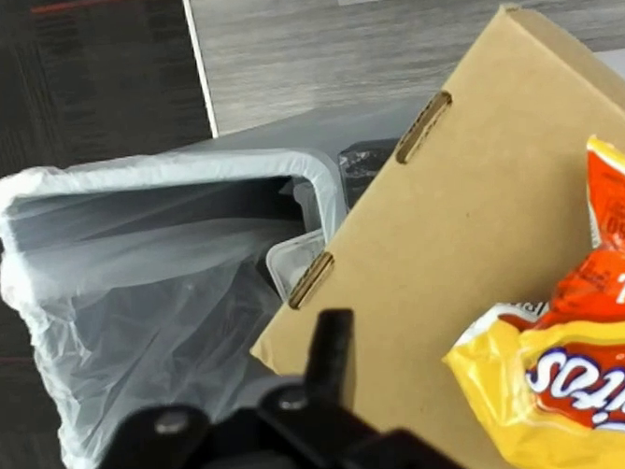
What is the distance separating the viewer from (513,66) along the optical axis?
27.3cm

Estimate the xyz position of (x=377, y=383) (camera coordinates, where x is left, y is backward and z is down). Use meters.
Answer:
(-0.034, -0.346, 0.076)

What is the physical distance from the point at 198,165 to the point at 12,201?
0.212 m

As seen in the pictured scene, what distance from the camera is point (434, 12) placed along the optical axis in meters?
1.207

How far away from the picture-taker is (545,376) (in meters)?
0.258

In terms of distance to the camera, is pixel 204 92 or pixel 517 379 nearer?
pixel 517 379

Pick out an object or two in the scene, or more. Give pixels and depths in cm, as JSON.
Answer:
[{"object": "bin", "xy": [184, 167], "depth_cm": 63.7}, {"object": "white plastic liner", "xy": [21, 275], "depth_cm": 74.4}]

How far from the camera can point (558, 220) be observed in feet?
0.933

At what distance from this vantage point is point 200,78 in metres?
1.421

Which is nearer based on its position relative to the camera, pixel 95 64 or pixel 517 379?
pixel 517 379

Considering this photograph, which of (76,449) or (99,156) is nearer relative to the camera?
(76,449)

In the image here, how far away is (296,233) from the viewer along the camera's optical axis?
1.122m

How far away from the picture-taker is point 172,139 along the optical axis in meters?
1.489

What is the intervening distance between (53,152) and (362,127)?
95.1cm

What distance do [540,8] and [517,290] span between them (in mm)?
976

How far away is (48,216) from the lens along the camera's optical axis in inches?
29.69

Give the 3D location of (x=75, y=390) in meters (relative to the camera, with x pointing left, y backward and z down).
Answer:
(0.253, -0.781, 0.170)

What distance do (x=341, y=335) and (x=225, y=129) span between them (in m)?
1.328
